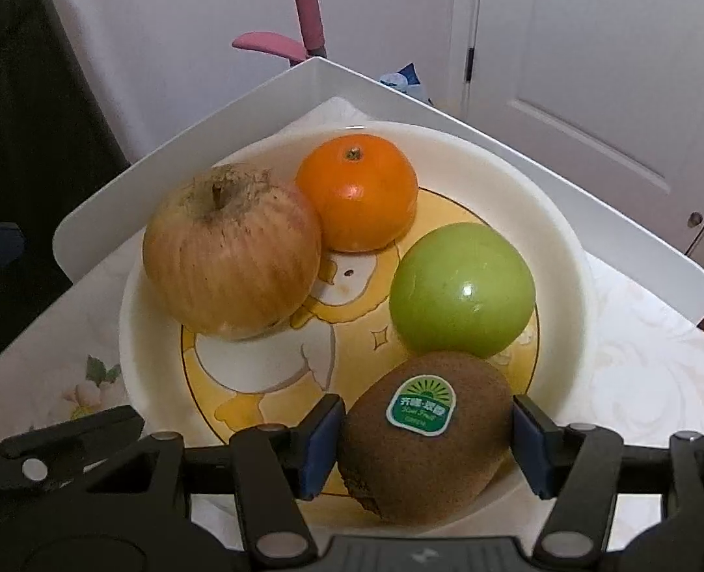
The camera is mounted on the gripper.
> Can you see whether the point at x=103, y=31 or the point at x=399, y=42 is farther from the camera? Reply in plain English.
Between the point at x=103, y=31 and the point at x=399, y=42, the more distant from the lens is the point at x=399, y=42.
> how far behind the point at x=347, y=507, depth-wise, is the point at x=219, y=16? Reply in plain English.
How much farther the point at x=219, y=16 is than the point at x=347, y=507 from the camera: 530mm.
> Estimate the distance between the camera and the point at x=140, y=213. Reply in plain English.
The range from the camera to the point at x=140, y=213 is 249mm.
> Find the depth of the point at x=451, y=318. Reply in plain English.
From the viewpoint of this photo, the point at x=451, y=318 is 168mm away.
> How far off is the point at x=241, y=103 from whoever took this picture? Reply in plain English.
Measured from the camera, the point at x=241, y=103 is 265mm away.
